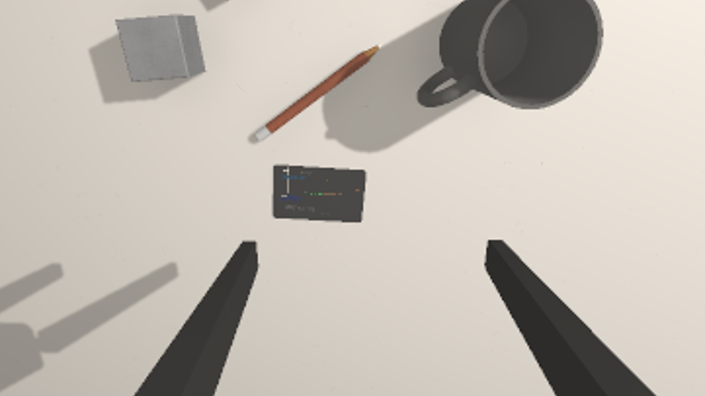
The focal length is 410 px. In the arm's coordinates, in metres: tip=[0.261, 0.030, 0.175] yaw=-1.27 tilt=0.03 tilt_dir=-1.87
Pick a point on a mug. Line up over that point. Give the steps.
Mug: at (518, 45)
Spot straight below the gripper: (352, 133)
Gap right in the picture: about 0.137 m
Gap up in the picture: about 0.074 m
Picture right, in the arm's axes = (cos(yaw), sin(yaw)) = (cos(-1.27), sin(-1.27)) = (0.296, -0.955)
Picture up, in the arm's axes = (-sin(yaw), cos(yaw)) = (0.955, 0.296)
Move = gap right * picture right + gap up * picture up = 0.137 * (0.296, -0.955) + 0.074 * (0.955, 0.296) = (0.111, -0.109) m
Target = tip + move = (0.261, 0.030) + (0.111, -0.109) = (0.372, -0.079) m
Length of the move = sqrt(0.111^2 + (-0.109)^2) = 0.156 m
Lined up before the move (within 0.02 m)? 0.156 >= 0.02, so no
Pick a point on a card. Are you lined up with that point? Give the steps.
Card: at (319, 194)
Spot straight below the gripper: (352, 133)
Gap right in the picture: about -0.032 m
Gap up in the picture: about -0.057 m
Picture right, in the arm's axes = (cos(yaw), sin(yaw)) = (cos(-1.27), sin(-1.27)) = (0.296, -0.955)
Picture up, in the arm's axes = (-sin(yaw), cos(yaw)) = (0.955, 0.296)
Move = gap right * picture right + gap up * picture up = -0.032 * (0.296, -0.955) + (-0.057) * (0.955, 0.296) = (-0.064, 0.014) m
Target = tip + move = (0.261, 0.030) + (-0.064, 0.014) = (0.197, 0.044) m
Length of the move = sqrt((-0.064)^2 + 0.014^2) = 0.066 m
Lined up (within 0.02 m)? 0.066 >= 0.02, so no
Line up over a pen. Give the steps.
Pen: at (315, 92)
Spot straight below the gripper: (352, 133)
Gap right in the picture: about -0.032 m
Gap up in the picture: about 0.038 m
Picture right, in the arm's axes = (cos(yaw), sin(yaw)) = (cos(-1.27), sin(-1.27)) = (0.296, -0.955)
Picture up, in the arm's axes = (-sin(yaw), cos(yaw)) = (0.955, 0.296)
Move = gap right * picture right + gap up * picture up = -0.032 * (0.296, -0.955) + 0.038 * (0.955, 0.296) = (0.027, 0.042) m
Target = tip + move = (0.261, 0.030) + (0.027, 0.042) = (0.288, 0.072) m
Length of the move = sqrt(0.027^2 + 0.042^2) = 0.050 m
Lined up before the move (within 0.02 m)? 0.050 >= 0.02, so no
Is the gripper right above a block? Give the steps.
Block: at (161, 47)
Spot straight below the gripper: (352, 133)
Gap right in the picture: about -0.140 m
Gap up in the picture: about 0.077 m
Picture right, in the arm's axes = (cos(yaw), sin(yaw)) = (cos(-1.27), sin(-1.27)) = (0.296, -0.955)
Picture up, in the arm's axes = (-sin(yaw), cos(yaw)) = (0.955, 0.296)
Move = gap right * picture right + gap up * picture up = -0.140 * (0.296, -0.955) + 0.077 * (0.955, 0.296) = (0.032, 0.156) m
Target = tip + move = (0.261, 0.030) + (0.032, 0.156) = (0.293, 0.186) m
Length of the move = sqrt(0.032^2 + 0.156^2) = 0.159 m
Lined up (within 0.02 m)? 0.159 >= 0.02, so no
